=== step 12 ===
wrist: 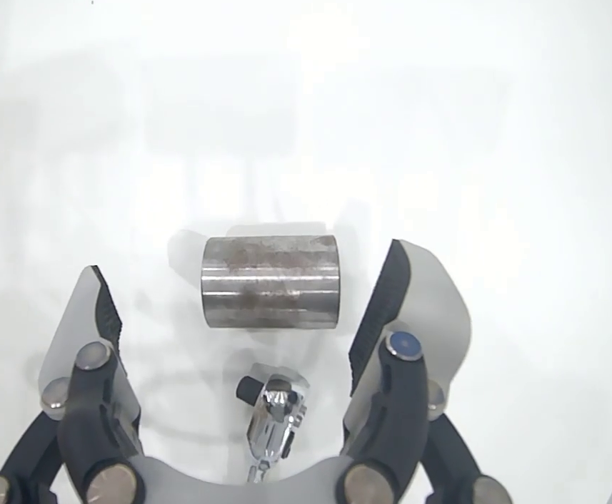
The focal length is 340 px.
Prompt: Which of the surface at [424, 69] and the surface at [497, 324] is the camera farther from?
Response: surface at [497, 324]

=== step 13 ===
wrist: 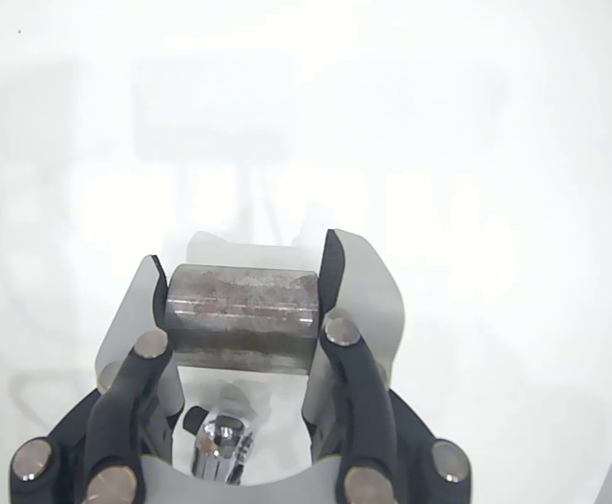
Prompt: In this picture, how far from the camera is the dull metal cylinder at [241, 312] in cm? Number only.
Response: 10.6

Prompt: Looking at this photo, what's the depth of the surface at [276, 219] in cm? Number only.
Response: 14.2

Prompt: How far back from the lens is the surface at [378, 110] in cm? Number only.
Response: 13.4

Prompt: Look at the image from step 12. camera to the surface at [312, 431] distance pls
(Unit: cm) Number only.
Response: 18.2

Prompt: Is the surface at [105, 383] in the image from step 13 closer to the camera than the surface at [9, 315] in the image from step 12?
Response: yes

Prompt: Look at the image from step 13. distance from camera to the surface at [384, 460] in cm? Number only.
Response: 6.5

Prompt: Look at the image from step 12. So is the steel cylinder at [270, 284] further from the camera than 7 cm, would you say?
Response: yes

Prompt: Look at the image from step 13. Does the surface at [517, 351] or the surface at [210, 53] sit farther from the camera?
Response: surface at [517, 351]

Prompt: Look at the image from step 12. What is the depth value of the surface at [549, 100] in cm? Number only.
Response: 14.5

